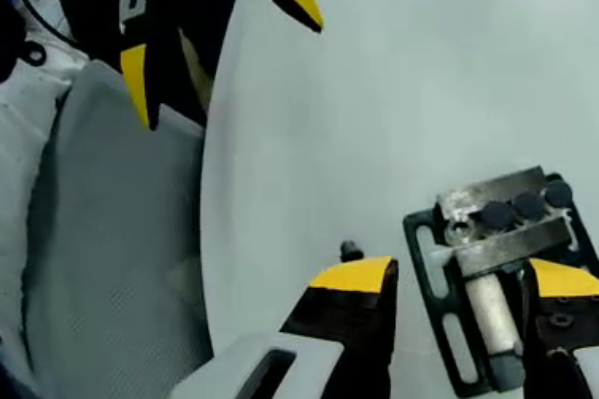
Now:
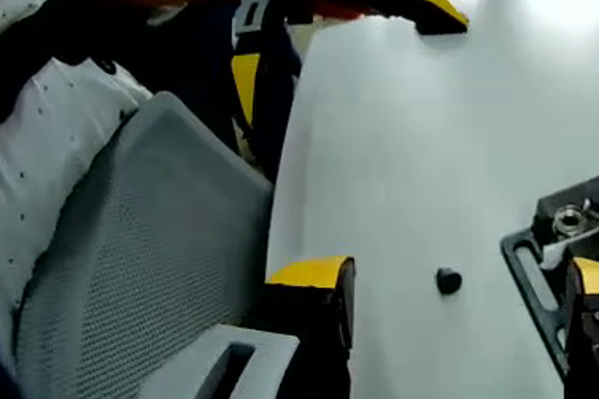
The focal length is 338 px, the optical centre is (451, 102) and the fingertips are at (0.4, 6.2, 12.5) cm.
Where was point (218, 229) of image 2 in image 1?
[157, 195]
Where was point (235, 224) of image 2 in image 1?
[170, 184]
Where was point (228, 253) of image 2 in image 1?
[167, 213]
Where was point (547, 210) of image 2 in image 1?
[444, 209]
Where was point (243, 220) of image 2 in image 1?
[176, 175]
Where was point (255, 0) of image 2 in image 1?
out of view
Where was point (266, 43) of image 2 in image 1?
[152, 27]
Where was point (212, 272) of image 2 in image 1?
[155, 238]
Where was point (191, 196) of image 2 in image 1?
[129, 166]
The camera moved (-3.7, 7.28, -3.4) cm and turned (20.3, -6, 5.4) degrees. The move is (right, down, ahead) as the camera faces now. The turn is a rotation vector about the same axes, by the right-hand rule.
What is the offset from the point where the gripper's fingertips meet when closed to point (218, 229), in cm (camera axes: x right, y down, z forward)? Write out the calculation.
In image 1: (157, 195)
Lens distortion: too large to triangulate
Depth by eye ≈ 23.6 cm
Right of the camera ≈ -21.1 cm
Down from the camera ≈ 11.4 cm
Offset = (right, down, depth) − fingertips = (-21.1, 11.4, 23.6) − (0.4, 6.2, 12.5) = (-21.5, 5.2, 11.1) cm
Between the fingers? no
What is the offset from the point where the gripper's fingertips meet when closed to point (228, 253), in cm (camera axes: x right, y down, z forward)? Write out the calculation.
In image 1: (167, 213)
Lens distortion: too large to triangulate
Depth by eye ≈ 22.9 cm
Right of the camera ≈ -19.8 cm
Down from the camera ≈ 13.3 cm
Offset = (right, down, depth) − fingertips = (-19.8, 13.3, 22.9) − (0.4, 6.2, 12.5) = (-20.2, 7.1, 10.4) cm
Between the fingers? no
